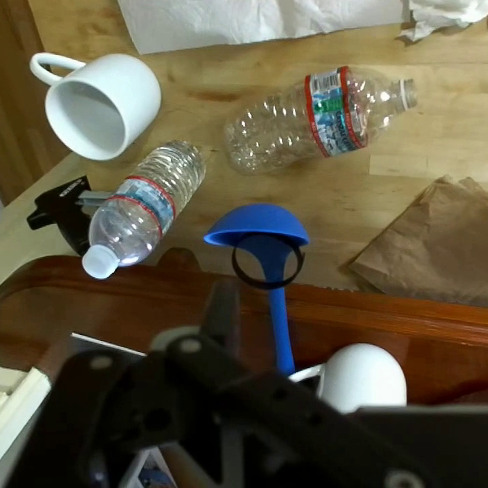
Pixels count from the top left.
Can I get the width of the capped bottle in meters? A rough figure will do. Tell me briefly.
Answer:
About 0.06 metres, judging by the image.
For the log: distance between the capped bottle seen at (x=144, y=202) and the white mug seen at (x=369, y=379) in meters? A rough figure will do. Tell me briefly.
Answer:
Somewhere around 0.26 metres.
